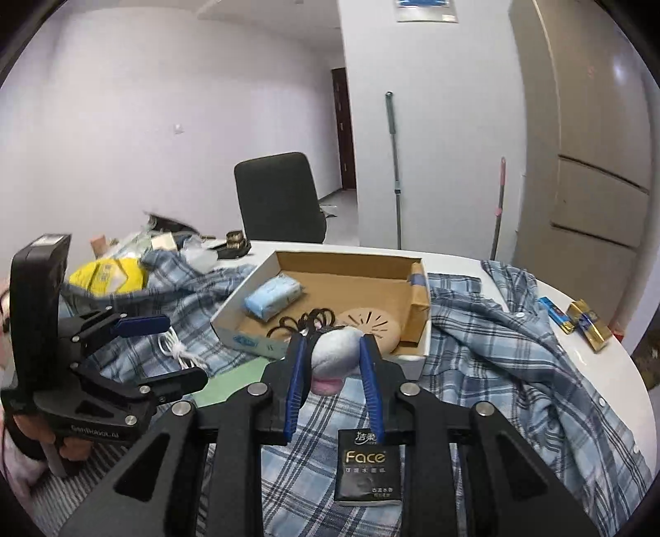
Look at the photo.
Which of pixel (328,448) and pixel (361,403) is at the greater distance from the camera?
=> pixel (361,403)
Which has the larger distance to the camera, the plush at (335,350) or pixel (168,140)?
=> pixel (168,140)
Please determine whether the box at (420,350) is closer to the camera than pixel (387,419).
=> no
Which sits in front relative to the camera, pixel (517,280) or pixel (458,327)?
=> pixel (458,327)
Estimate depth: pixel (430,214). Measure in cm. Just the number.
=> 130.1
